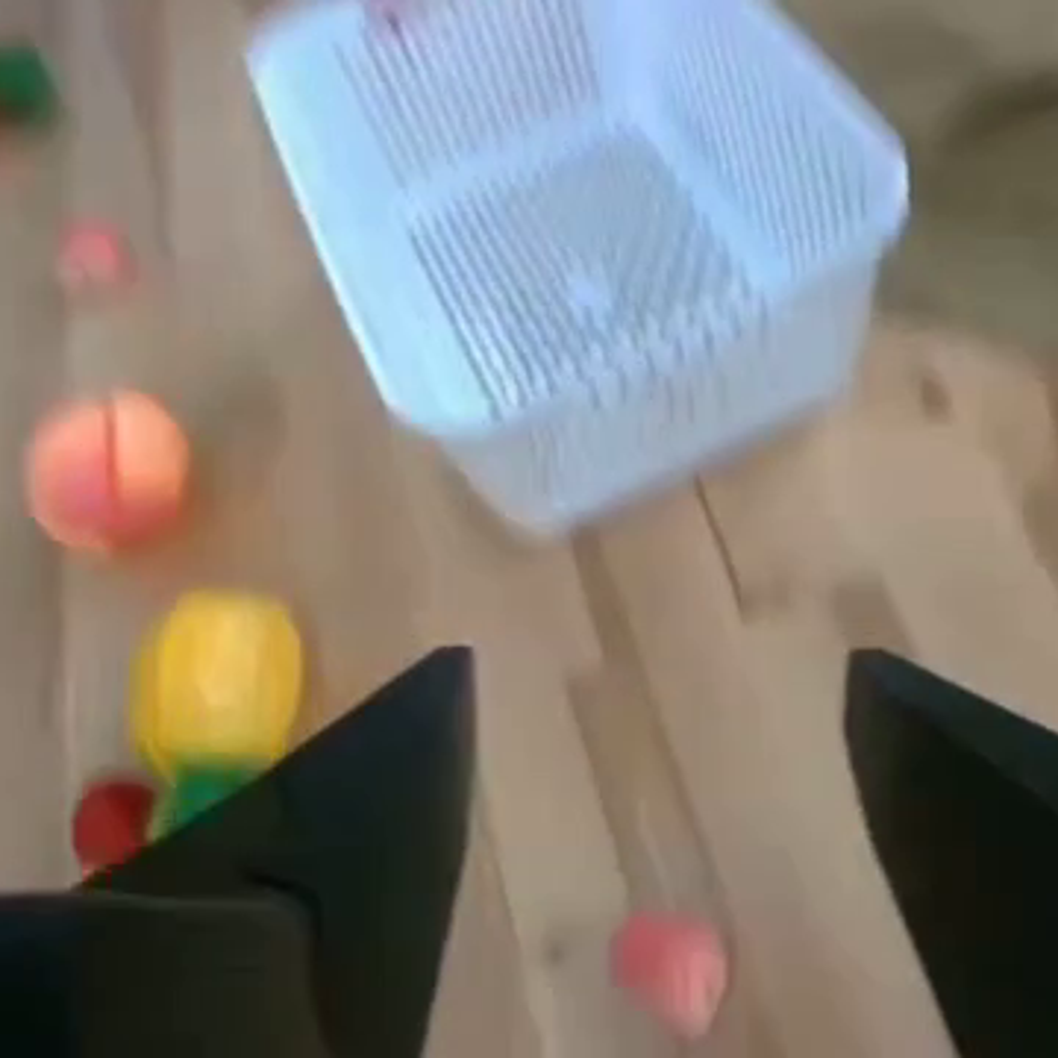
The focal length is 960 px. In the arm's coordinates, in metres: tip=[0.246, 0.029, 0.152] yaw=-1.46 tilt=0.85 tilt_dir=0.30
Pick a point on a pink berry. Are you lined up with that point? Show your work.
Pink berry: pixel (668, 962)
Where the gripper would land if it went straight down: (772, 875)
Gap right in the image ≈ -0.028 m
Gap up in the image ≈ -0.021 m
Image right, in the arm's axes = (cos(yaw), sin(yaw)) = (cos(-1.46), sin(-1.46)) = (0.111, -0.994)
Image up, in the arm's axes = (-sin(yaw), cos(yaw)) = (0.994, 0.111)
Move = gap right × image right + gap up × image up = -0.028 × (0.111, -0.994) + (-0.021) × (0.994, 0.111) = (-0.024, 0.026) m
New position = tip + move = (0.246, 0.029) + (-0.024, 0.026) = (0.222, 0.055) m
Length of the move = √((-0.024)² + 0.026²) = 0.035 m
Lined up (within 0.02 m)? 0.035 ≥ 0.02, so no
